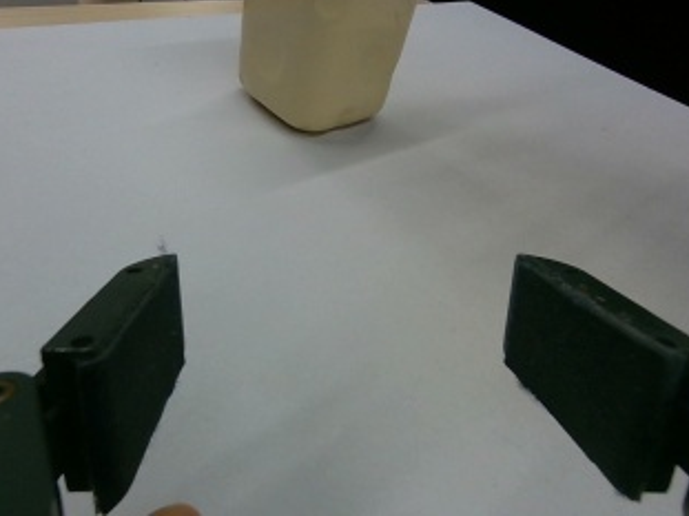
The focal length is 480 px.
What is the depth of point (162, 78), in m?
0.335
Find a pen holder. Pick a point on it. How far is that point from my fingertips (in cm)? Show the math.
Where the fingertips would meet: at (346, 282), depth ≈ 11.4 cm
Pen holder: at (324, 34), depth ≈ 25.8 cm
Forward = object depth - fingertip depth = 25.8 - 11.4 = 14.4 cm
Right of the fingertips ≈ 0.1 cm
Down from the fingertips ≈ -12.4 cm
Total distance = sqrt(forward^2 + right^2 + down^2) = sqrt(14.4^2 + 0.1^2 + (-12.4)^2) = 19.0 cm
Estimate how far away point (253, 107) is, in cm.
32.8
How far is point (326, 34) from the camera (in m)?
0.258
